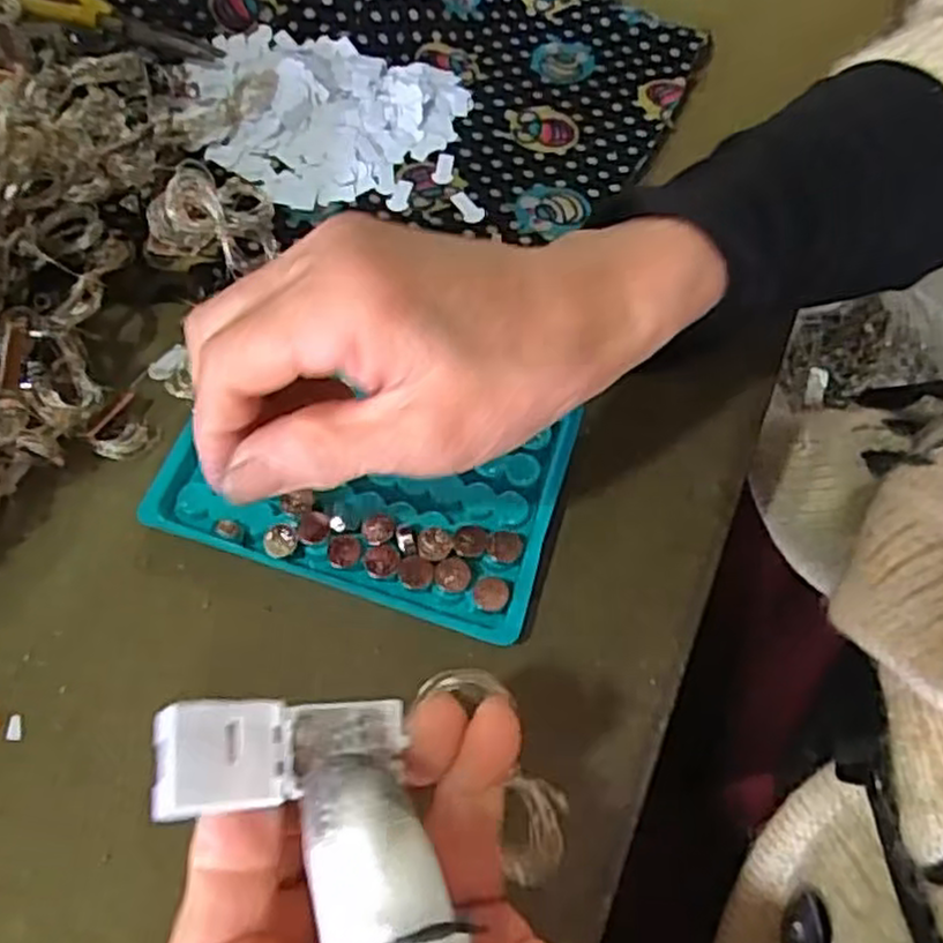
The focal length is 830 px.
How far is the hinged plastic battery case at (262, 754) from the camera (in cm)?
17.2
